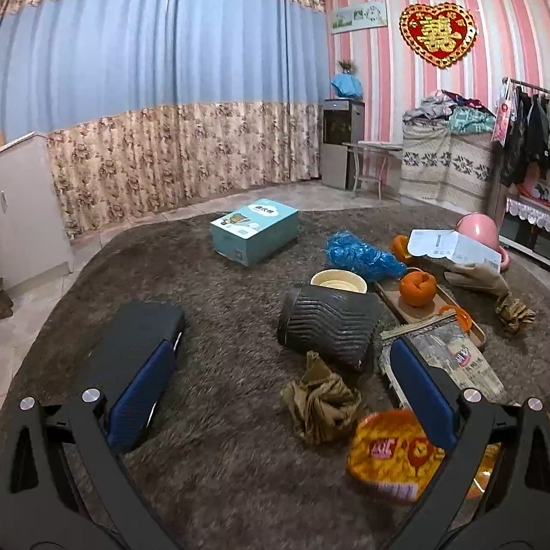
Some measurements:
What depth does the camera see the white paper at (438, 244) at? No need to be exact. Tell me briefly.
Around 31 cm.
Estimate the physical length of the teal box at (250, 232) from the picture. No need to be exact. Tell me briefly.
13 cm end to end.
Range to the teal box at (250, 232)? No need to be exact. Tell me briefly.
Close to 32 cm.
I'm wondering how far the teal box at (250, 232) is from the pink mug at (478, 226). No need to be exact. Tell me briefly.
33 cm
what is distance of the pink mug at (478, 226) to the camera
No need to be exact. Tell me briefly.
Approximately 30 cm.
